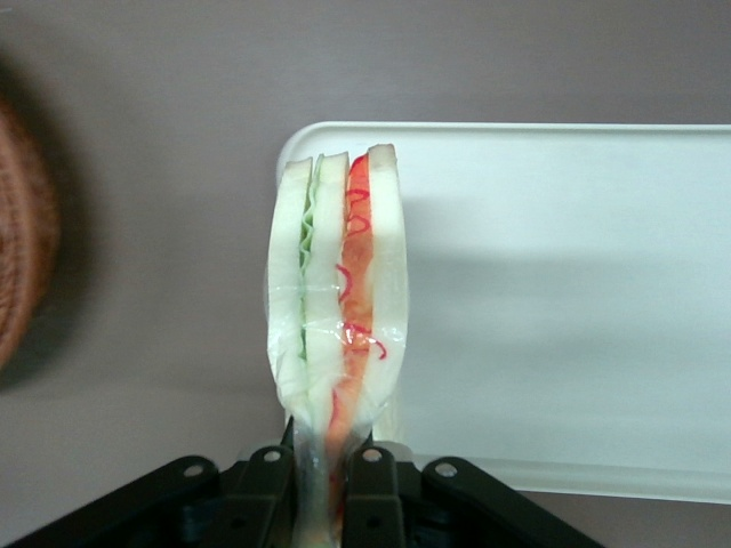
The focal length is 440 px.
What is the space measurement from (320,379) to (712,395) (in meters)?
0.321

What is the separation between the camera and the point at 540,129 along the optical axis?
0.284 metres

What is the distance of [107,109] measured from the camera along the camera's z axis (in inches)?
12.06

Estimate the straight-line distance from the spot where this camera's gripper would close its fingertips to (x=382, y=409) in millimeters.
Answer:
36

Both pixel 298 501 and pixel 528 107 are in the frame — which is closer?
pixel 298 501

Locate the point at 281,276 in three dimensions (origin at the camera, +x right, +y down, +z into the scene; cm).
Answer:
(-3.0, -0.1, 15.1)

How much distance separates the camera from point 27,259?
0.273 meters

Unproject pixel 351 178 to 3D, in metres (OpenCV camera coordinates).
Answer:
(-0.007, -0.040, 0.174)

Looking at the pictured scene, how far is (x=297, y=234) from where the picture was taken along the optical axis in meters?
0.159

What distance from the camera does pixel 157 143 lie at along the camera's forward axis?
0.309m

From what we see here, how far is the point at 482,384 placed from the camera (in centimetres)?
32.7

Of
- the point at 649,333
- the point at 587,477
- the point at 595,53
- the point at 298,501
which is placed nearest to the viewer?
the point at 298,501

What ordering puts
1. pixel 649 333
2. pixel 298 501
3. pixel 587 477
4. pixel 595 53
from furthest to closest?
pixel 587 477 → pixel 649 333 → pixel 595 53 → pixel 298 501

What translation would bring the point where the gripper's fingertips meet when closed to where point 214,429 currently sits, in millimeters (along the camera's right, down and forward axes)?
(-114, 70, 196)

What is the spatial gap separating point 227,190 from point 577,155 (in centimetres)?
23.7

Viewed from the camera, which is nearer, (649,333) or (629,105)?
(629,105)

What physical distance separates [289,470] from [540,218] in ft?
0.807

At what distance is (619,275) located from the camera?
0.984 feet

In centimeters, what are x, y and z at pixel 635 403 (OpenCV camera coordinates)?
(19.5, 9.0, 32.1)

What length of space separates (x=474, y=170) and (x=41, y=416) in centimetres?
39.9

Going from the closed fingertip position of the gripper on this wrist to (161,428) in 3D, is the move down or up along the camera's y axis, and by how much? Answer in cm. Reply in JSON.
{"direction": "down", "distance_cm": 7.0}

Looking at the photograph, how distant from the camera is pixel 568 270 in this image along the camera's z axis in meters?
0.302

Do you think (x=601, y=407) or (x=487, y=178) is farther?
(x=601, y=407)

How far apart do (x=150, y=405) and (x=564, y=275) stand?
0.335 m

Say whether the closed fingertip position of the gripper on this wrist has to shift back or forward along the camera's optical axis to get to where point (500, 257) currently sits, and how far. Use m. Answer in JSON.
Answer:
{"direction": "forward", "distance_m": 0.141}

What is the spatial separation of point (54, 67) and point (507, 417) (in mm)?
407

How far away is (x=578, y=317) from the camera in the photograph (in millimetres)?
309
